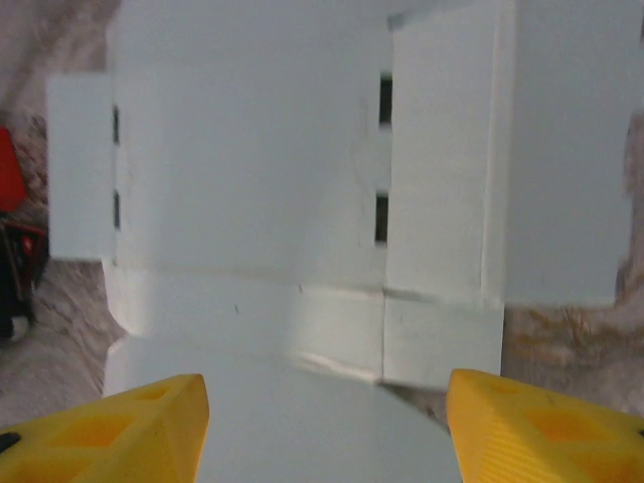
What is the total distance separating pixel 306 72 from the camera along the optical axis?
0.584 feet

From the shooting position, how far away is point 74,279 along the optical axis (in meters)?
0.280

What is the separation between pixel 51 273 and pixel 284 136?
228 millimetres

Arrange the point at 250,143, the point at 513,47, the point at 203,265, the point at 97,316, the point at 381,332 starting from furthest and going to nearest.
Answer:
the point at 97,316 > the point at 203,265 > the point at 250,143 > the point at 381,332 > the point at 513,47

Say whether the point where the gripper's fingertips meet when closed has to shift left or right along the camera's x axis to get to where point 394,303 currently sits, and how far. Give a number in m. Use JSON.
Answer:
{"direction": "right", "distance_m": 0.029}

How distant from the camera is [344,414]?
181 mm

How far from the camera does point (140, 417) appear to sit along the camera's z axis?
0.070m

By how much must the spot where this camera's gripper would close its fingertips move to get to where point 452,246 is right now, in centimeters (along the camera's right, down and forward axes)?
(4.9, -3.4, 5.9)

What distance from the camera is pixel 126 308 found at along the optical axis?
0.250 m

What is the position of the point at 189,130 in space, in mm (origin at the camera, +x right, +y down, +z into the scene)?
(-73, -61, 214)

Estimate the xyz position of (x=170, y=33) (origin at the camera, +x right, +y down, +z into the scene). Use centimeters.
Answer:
(-8.5, -11.6, 21.7)

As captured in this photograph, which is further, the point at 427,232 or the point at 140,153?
the point at 140,153

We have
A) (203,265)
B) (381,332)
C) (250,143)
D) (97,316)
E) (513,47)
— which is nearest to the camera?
(513,47)

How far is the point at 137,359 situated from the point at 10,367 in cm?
17.7

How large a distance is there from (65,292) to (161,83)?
0.173 m

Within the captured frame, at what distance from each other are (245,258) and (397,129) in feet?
0.324

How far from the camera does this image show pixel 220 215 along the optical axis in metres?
0.208

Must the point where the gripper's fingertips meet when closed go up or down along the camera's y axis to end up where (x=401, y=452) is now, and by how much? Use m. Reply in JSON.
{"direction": "down", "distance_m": 0.055}

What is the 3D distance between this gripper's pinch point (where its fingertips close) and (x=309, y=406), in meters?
0.107

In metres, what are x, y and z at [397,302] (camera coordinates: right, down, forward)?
(0.031, 0.025, 0.165)

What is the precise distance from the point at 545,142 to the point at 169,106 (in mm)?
189

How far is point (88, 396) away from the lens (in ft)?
0.926

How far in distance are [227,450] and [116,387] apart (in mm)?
100

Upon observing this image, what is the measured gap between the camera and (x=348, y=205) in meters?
0.173

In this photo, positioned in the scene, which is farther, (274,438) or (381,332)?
(274,438)

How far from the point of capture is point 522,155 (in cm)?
13.8

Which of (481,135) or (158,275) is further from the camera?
(158,275)
